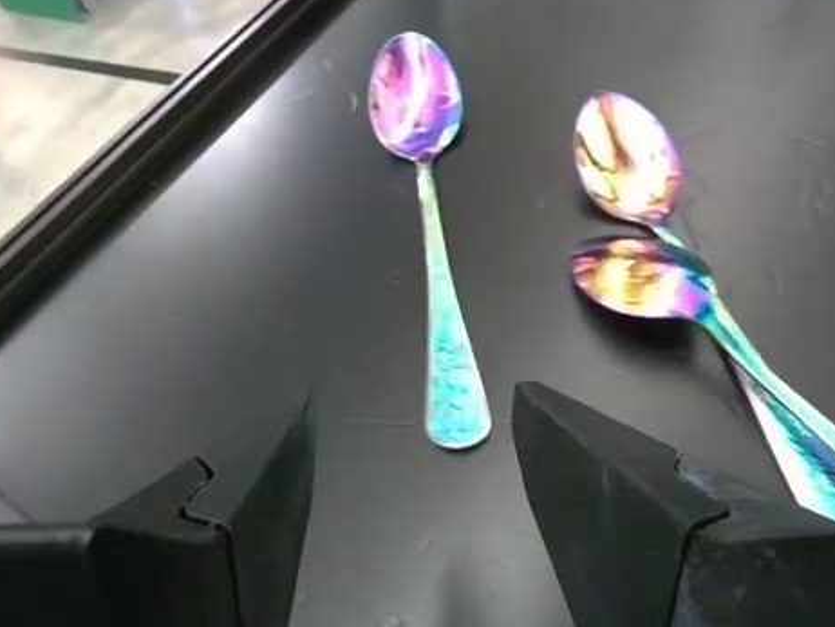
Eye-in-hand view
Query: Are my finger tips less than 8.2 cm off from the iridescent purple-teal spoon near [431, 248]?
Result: no
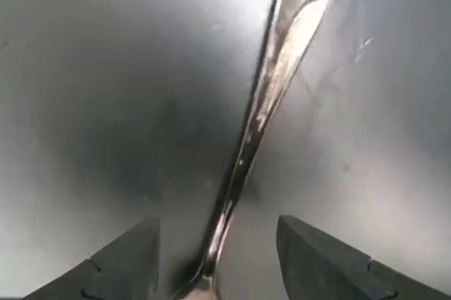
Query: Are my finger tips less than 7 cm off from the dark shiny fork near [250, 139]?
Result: yes
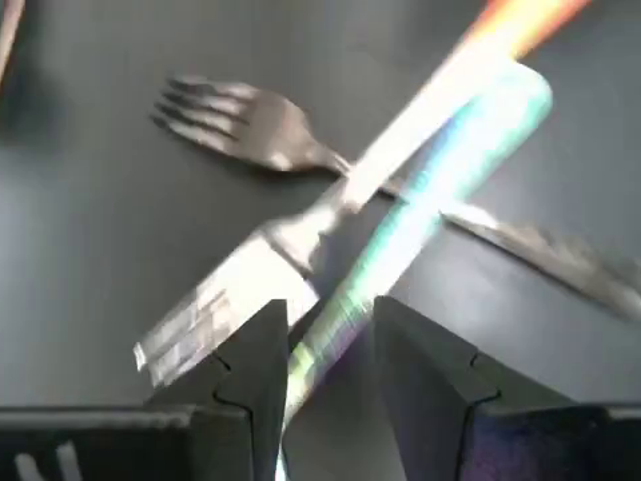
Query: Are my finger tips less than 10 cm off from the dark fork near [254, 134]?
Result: yes
